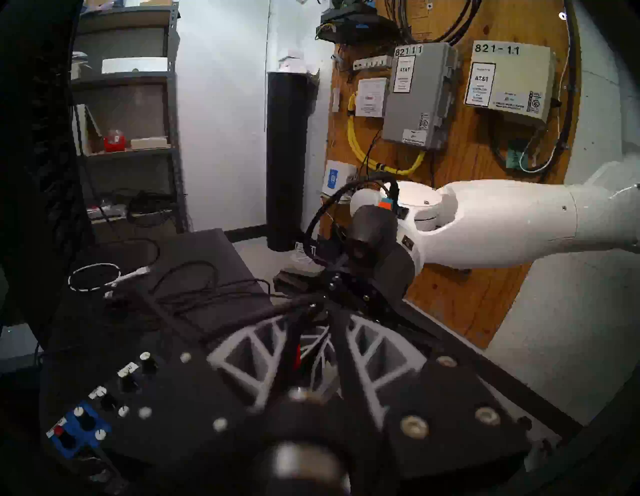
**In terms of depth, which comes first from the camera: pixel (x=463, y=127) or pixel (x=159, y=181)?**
pixel (x=463, y=127)

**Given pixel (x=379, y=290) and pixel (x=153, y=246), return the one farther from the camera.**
pixel (x=153, y=246)

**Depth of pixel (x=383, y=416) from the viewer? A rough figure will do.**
2 inches

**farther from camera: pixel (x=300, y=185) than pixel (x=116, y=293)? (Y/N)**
Y

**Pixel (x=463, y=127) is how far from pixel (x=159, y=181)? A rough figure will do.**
66 inches

